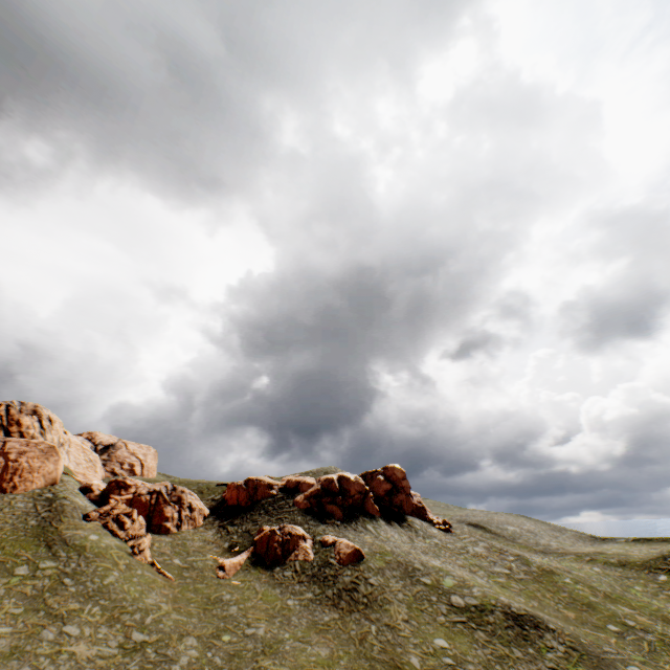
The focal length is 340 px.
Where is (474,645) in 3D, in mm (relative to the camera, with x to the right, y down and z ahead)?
(10951, 24322, 26250)

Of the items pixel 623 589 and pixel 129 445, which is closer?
pixel 623 589

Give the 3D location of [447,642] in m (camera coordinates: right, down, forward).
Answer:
(8.79, 24.00, 26.17)

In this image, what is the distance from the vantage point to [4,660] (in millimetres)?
17797

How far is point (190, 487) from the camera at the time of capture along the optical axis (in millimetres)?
57812

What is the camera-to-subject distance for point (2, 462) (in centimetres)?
3544

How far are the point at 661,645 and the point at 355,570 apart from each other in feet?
87.1

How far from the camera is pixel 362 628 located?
86.8 ft

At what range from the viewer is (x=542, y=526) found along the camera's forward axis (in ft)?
244

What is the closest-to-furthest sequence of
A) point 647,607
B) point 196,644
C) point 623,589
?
1. point 196,644
2. point 647,607
3. point 623,589

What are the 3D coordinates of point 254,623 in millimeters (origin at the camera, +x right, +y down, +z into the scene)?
(-6219, 22398, 26016)

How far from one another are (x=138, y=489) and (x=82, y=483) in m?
10.1

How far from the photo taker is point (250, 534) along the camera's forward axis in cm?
4059

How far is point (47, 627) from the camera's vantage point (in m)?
20.5

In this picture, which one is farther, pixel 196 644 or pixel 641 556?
pixel 641 556

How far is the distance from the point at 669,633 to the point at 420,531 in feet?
81.5

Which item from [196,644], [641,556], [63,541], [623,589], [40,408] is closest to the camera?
[196,644]

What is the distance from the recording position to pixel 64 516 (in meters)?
31.4

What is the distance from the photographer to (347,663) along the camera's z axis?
22906 mm

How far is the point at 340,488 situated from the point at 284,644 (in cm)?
2359

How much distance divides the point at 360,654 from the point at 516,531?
58204mm

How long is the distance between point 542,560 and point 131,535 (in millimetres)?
51025

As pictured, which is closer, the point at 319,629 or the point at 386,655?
the point at 386,655
